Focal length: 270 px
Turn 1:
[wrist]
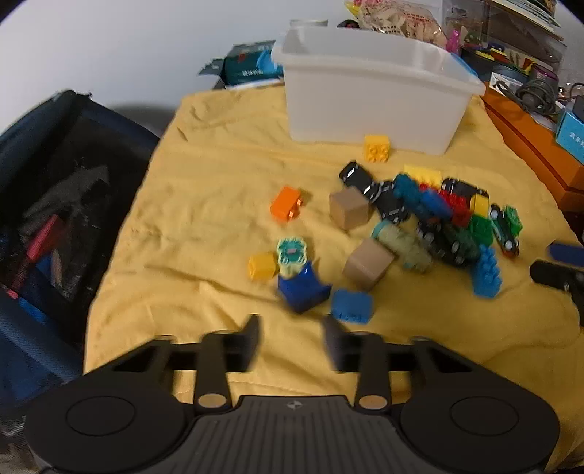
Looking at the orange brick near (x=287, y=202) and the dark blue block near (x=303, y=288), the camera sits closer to the dark blue block.
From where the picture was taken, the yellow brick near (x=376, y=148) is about 32.1 cm away.
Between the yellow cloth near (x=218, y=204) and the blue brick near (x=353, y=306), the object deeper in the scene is the yellow cloth.
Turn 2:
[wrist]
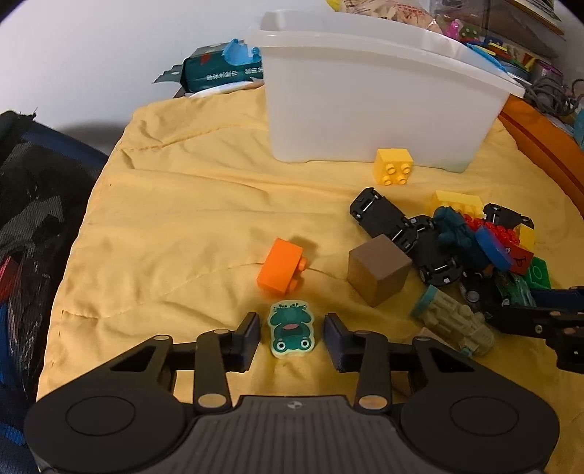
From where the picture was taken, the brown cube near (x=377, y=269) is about 15.6 cm away.
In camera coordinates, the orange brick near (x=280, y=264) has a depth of 17.0 cm.
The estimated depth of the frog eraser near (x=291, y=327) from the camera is 14.5 cm.
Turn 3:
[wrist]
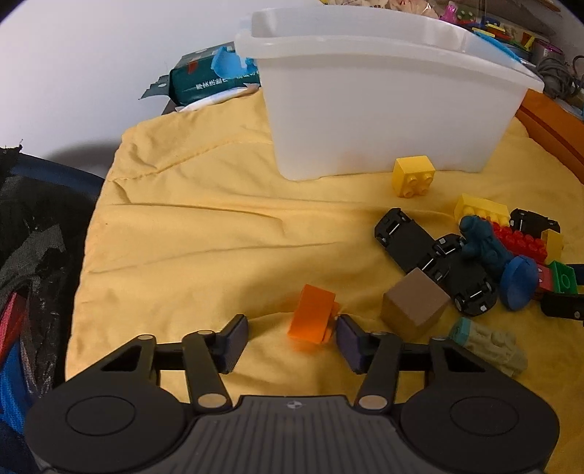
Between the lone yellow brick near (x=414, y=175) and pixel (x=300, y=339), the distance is 16.3 cm.
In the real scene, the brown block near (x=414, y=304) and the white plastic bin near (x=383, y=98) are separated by 14.8 cm, point to point.
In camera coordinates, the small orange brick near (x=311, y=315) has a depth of 15.0 cm.
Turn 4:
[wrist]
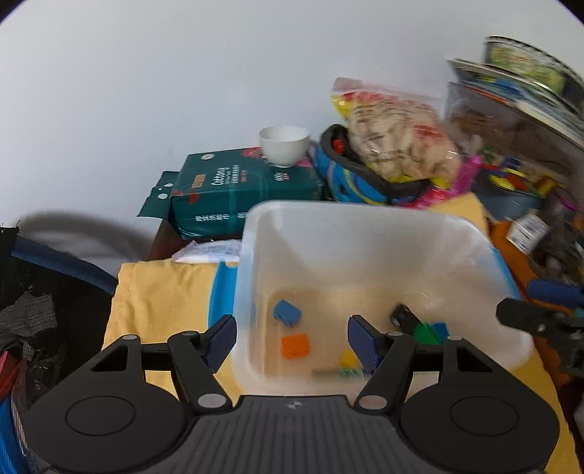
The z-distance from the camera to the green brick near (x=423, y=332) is 30.7 cm.
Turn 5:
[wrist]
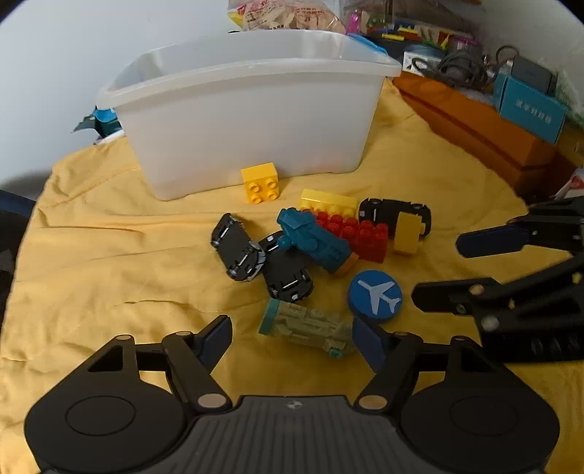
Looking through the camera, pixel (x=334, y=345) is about 15.3 cm away.
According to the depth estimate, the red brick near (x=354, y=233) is 20.3 cm from the camera.
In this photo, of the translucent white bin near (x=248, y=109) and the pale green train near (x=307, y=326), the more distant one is the translucent white bin.
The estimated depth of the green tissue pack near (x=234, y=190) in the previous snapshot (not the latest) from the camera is 43.2 cm.
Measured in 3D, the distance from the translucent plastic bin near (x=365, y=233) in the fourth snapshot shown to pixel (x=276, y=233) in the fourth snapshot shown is 9.9 cm.
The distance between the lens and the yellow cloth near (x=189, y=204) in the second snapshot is 22.0 cm.
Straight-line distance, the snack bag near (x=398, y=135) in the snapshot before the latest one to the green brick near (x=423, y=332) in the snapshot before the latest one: 34.5 cm.
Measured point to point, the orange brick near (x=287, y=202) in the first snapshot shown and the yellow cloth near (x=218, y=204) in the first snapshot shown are 8.0 cm apart.
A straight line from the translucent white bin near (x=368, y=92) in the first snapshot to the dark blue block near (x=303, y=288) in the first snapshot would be 24.8 cm long.
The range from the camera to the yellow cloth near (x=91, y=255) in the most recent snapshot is 21.0 cm.
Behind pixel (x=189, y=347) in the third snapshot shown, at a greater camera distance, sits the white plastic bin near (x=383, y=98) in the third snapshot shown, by 7.9 cm.
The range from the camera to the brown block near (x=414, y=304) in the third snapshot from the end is 13.8 cm.
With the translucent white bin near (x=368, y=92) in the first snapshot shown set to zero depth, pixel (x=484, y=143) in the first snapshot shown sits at 9.9 cm.
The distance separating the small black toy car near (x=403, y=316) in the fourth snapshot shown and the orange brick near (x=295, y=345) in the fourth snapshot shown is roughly 14.7 cm.
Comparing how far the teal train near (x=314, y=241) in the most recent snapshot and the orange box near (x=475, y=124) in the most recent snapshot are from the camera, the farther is the orange box.
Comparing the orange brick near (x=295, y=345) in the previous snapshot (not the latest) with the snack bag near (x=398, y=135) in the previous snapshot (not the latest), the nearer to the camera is the orange brick.
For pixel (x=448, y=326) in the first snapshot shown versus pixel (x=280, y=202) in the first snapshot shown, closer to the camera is pixel (x=448, y=326) in the first snapshot shown.
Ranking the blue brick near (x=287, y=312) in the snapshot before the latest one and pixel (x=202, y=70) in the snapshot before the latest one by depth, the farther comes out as pixel (x=202, y=70) in the snapshot before the latest one.
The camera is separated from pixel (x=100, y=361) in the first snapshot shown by 18.7 cm.
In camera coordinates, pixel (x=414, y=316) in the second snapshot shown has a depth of 16.2 cm.
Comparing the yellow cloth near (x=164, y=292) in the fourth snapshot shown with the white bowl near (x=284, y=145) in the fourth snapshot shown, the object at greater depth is the white bowl.
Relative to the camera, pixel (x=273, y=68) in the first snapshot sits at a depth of 30.0 cm.
